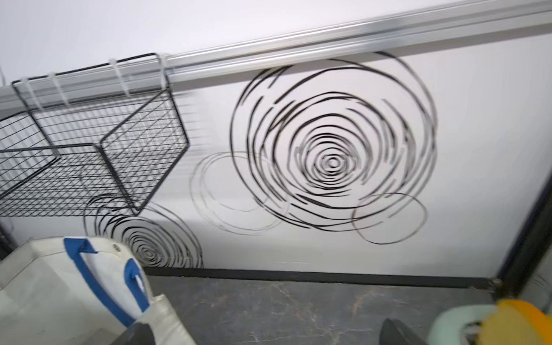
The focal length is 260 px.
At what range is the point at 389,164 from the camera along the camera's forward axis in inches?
16.42

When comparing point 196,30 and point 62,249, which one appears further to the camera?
point 62,249

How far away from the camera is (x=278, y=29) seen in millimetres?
332

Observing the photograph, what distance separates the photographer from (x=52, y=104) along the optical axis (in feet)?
1.30

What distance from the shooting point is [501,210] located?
16.68 inches

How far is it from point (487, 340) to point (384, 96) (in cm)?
27.9

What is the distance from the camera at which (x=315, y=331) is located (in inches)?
17.62

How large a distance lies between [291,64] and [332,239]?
0.32 m

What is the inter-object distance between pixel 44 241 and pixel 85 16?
1.040ft

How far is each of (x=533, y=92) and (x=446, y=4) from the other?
0.537 ft

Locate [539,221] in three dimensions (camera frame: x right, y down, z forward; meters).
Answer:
(0.401, 0.071, 0.406)

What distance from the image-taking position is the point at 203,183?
501mm

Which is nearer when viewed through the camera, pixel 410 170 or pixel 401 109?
pixel 401 109

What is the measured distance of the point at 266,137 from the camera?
1.401ft

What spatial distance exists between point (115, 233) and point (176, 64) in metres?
0.47

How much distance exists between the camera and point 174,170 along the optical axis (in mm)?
495

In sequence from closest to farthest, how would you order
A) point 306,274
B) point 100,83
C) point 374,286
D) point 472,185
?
point 100,83 → point 472,185 → point 374,286 → point 306,274

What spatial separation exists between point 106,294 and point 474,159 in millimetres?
609

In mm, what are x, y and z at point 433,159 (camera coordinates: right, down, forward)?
(237, -17, 401)

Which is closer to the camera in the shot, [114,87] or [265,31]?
[265,31]

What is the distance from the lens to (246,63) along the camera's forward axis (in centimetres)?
33.3

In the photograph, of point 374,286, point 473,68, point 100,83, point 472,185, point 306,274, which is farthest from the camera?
point 306,274

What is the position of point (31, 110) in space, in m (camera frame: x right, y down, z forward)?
(-0.395, -0.093, 0.406)
